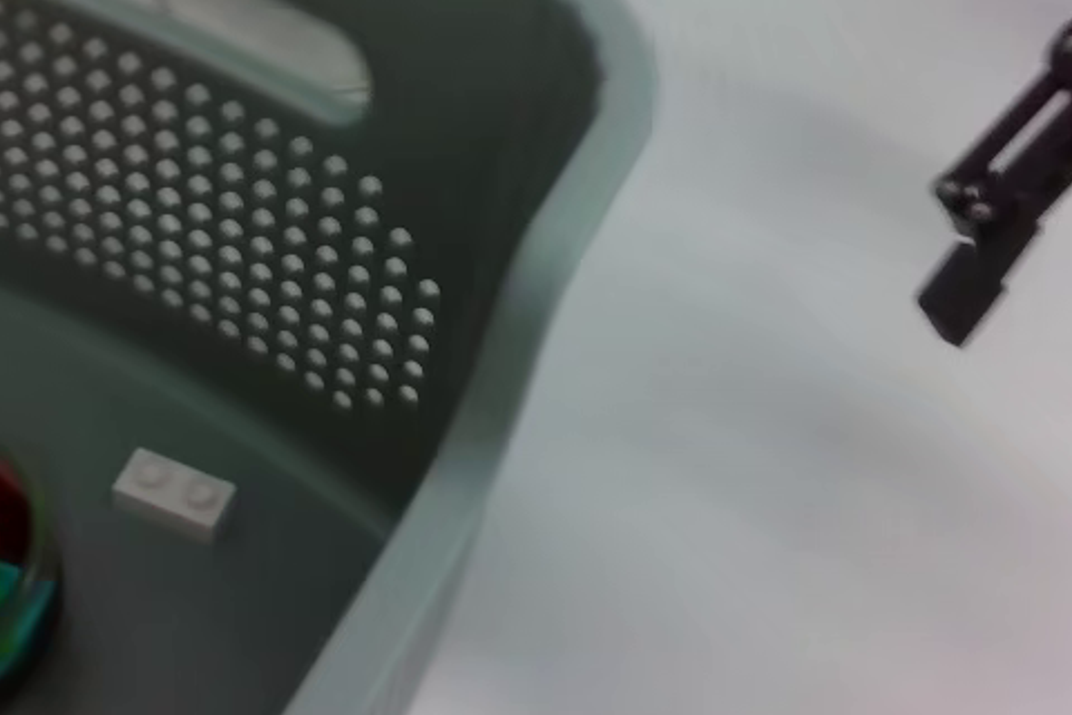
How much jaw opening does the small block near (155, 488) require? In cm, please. 1.8
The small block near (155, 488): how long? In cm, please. 3.2
